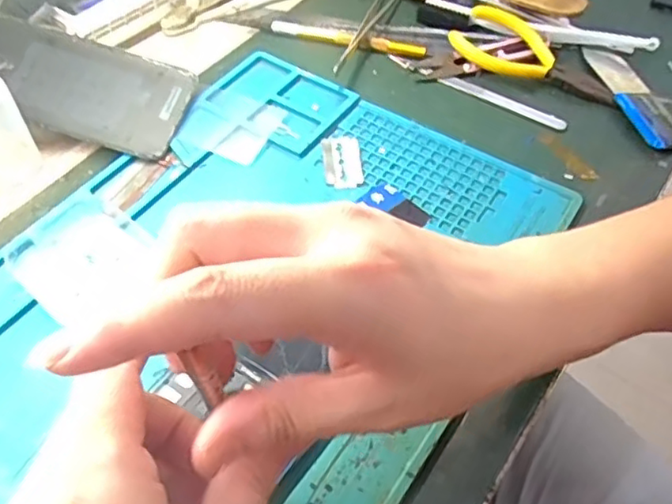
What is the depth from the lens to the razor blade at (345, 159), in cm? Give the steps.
Edges: (342, 135), (342, 189)
True size across the view ≈ 3.3 cm
Apparent size = 189 − 135 = 54 px
Focal length ≈ 620 px
Distance = focal length × true size / apparent size = 620 × 3.3 / 54 = 37.9 cm
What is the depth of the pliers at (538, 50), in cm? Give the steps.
Edges: (456, 31), (603, 103)
True size across the view ≈ 11.4 cm
Apparent size = √((603 − 456)² + (103 − 31)²) = 164 px
Distance = focal length × true size / apparent size = 620 × 11.4 / 164 = 43.1 cm
